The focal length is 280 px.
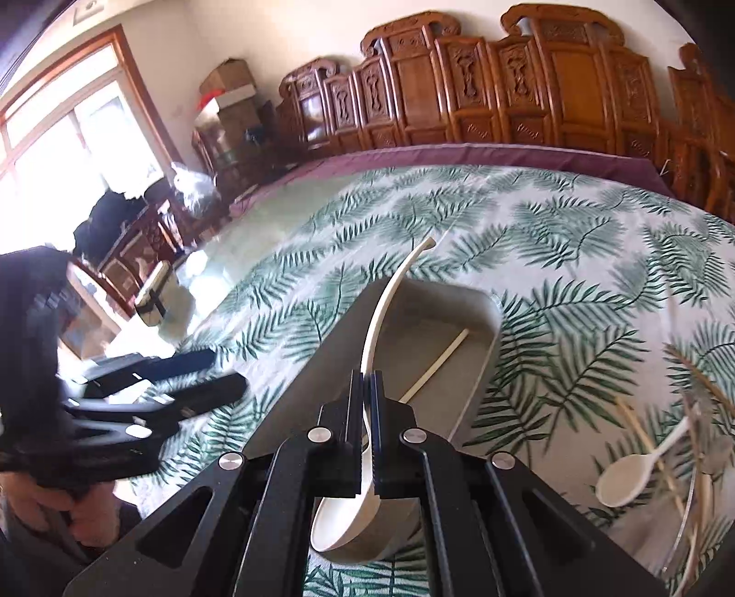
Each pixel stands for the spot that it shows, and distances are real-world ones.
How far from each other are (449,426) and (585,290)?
0.197m

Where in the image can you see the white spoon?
[377,321]

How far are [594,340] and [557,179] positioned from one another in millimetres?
351

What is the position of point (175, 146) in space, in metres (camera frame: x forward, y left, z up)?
(1.485, 1.413, 1.215)

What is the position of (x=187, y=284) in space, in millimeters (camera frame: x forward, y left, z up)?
(583, 430, 63)

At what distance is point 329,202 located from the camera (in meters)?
0.591

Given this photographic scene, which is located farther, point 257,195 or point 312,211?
point 257,195

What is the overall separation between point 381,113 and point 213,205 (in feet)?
3.772

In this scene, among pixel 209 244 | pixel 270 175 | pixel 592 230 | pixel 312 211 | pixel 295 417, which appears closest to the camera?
pixel 295 417

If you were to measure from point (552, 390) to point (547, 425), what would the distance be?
0.030m

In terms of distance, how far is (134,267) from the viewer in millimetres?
1097

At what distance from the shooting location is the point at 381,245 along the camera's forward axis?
1.291 feet

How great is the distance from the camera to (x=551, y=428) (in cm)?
16.0

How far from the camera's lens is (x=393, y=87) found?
103.0cm

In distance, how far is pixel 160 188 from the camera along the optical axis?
3.023 feet

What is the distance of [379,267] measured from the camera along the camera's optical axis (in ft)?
1.175

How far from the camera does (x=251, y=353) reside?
323mm

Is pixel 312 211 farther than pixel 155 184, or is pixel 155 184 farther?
pixel 155 184
